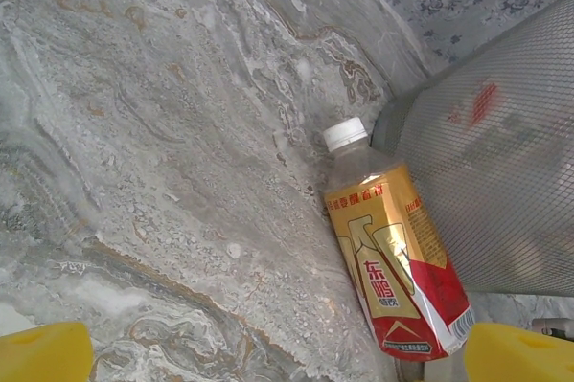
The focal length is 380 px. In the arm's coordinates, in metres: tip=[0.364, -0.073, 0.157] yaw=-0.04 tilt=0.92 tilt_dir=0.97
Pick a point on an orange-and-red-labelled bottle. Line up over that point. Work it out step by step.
Orange-and-red-labelled bottle: pixel (392, 260)
Going straight down, the gripper lands at: (128, 328)
Error right in the image: about 0.158 m
Error up in the image: about 0.044 m
Image right, in the arm's axes = (cos(yaw), sin(yaw)) = (cos(-0.04), sin(-0.04)) = (0.999, -0.040)
Image up, in the arm's axes = (-sin(yaw), cos(yaw)) = (0.040, 0.999)
Move = error right * image right + error up * image up = 0.158 * (0.999, -0.040) + 0.044 * (0.040, 0.999) = (0.160, 0.038) m
Target = tip + move = (0.364, -0.073) + (0.160, 0.038) = (0.524, -0.035) m
Length of the move = sqrt(0.160^2 + 0.038^2) = 0.164 m
Already lined up (within 0.02 m)? 0.164 >= 0.02, so no
